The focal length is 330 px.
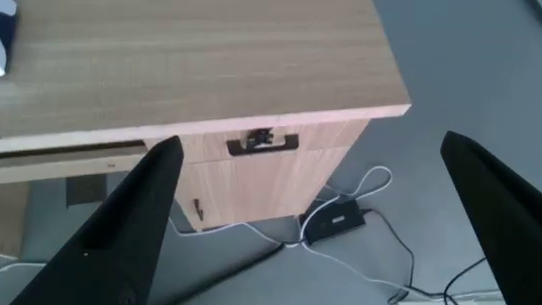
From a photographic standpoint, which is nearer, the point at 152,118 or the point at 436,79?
the point at 152,118

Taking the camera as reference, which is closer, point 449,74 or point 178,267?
point 178,267

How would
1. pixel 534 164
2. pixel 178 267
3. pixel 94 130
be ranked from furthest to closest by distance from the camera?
pixel 534 164, pixel 178 267, pixel 94 130

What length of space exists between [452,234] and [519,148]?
1.904ft

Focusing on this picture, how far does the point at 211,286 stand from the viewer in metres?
1.019

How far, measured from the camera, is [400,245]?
116.0 cm

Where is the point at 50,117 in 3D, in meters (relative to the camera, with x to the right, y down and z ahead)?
(-0.233, -0.037, 0.353)

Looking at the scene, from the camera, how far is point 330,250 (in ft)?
3.672

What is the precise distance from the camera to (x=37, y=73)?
1.220ft

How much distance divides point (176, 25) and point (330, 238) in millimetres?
911

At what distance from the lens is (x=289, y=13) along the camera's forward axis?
45.7 centimetres

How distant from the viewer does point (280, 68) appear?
1.379 feet

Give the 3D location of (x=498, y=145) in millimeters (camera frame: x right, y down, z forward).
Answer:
(1009, -30, 1407)

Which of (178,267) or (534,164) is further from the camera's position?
(534,164)

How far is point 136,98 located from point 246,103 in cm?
12.3

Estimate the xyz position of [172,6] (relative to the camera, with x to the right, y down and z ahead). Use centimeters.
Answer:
(-12.7, -18.8, 43.0)

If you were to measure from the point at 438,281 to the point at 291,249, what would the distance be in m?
0.550

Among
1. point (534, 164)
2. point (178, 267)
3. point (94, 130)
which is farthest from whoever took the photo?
point (534, 164)

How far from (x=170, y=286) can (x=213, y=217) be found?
337 millimetres

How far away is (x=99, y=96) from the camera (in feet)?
1.212

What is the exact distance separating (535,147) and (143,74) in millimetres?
1714

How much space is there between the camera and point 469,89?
150.1 cm

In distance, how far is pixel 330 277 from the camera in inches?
42.65
